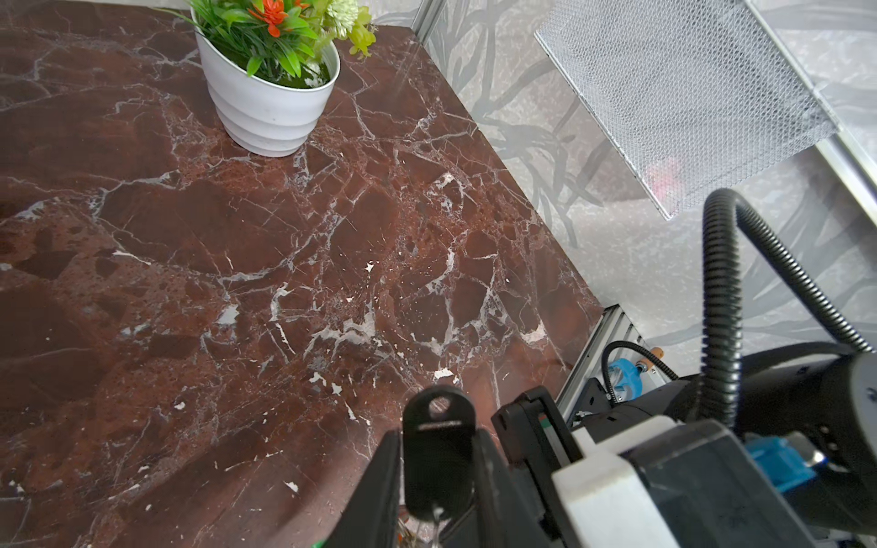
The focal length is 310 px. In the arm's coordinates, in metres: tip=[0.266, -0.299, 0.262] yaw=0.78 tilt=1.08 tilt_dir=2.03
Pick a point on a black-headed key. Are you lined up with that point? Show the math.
Black-headed key: at (436, 467)
Going straight down, the gripper lands at: (434, 450)
Error right in the image ≈ 0.001 m
Error up in the image ≈ -0.004 m
Image right, in the arm's axes = (cos(yaw), sin(yaw)) = (cos(0.78), sin(0.78)) = (0.711, 0.703)
Image up, in the arm's axes = (-sin(yaw), cos(yaw)) = (-0.703, 0.711)
Move = error right × image right + error up × image up = 0.001 × (0.711, 0.703) + (-0.004) × (-0.703, 0.711) = (0.004, -0.002) m
New position = tip + move = (0.266, -0.299) + (0.004, -0.002) = (0.270, -0.301) m
Length of the move = √(0.004² + (-0.002)²) = 0.004 m
Lined up (within 0.02 m)? 0.004 < 0.02, so yes
